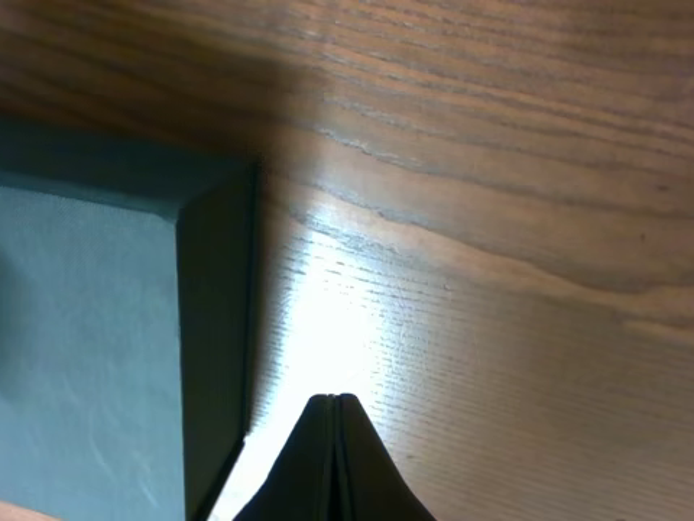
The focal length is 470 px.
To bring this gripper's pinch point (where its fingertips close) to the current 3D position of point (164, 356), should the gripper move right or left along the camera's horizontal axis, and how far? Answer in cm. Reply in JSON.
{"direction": "left", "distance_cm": 6.7}

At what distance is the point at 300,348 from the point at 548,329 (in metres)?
0.131

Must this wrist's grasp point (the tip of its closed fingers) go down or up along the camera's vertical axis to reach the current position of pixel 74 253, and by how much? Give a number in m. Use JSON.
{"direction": "up", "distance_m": 0.037}

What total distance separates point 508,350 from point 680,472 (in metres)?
0.115

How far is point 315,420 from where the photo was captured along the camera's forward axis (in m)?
0.079

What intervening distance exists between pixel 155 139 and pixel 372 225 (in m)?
0.117

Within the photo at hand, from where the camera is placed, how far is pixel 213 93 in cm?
21.8

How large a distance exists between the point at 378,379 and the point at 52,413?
6.31 inches

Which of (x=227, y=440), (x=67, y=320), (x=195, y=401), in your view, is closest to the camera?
(x=67, y=320)

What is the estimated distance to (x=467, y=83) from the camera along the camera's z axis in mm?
198

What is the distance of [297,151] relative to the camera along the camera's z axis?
0.729ft

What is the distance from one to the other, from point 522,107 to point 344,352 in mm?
151

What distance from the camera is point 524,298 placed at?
23.0 cm

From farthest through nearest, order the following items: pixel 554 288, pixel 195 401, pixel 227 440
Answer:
pixel 227 440, pixel 554 288, pixel 195 401

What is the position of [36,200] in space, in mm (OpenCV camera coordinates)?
(-109, -21, 160)

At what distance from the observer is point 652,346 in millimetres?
228

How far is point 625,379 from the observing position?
23.7 cm

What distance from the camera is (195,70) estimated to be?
0.215 m

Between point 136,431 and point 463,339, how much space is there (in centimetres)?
16.1

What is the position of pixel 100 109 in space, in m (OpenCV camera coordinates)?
(-0.125, -0.076, 0.231)

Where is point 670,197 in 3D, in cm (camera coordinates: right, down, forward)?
(13.6, -2.7, 20.1)

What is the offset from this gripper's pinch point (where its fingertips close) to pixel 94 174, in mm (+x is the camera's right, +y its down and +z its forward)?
(-92, -67, 78)

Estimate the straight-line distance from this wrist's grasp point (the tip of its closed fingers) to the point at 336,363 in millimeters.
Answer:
172

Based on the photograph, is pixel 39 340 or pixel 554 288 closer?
pixel 39 340

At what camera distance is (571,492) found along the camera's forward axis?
0.887 ft

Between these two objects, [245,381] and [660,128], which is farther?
[245,381]
